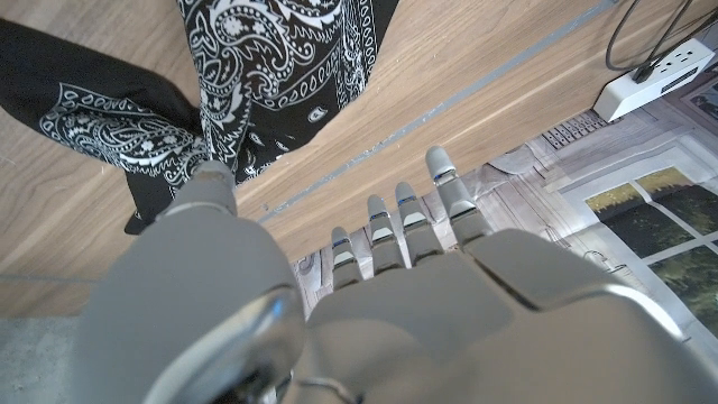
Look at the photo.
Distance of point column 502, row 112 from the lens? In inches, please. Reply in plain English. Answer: About 18.7 inches.
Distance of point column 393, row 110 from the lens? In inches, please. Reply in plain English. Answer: About 15.5 inches.
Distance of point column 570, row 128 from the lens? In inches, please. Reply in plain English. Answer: About 22.0 inches.
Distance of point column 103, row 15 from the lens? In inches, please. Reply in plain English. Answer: About 8.4 inches.
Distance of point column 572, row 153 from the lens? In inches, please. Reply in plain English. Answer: About 21.2 inches.
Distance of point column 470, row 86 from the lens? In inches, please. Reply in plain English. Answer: About 15.8 inches.
